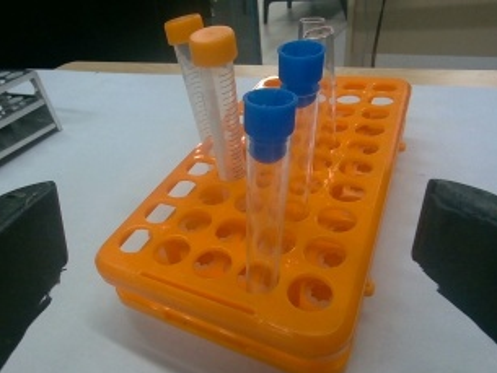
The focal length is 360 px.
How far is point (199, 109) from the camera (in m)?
0.220
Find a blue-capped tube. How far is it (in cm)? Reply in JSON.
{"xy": [269, 101], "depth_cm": 10.9}
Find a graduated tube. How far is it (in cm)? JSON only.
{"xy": [212, 39], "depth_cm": 15.2}
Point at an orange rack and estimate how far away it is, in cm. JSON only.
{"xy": [171, 256], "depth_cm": 17.6}
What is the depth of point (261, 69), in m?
0.545
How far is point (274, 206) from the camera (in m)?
0.123
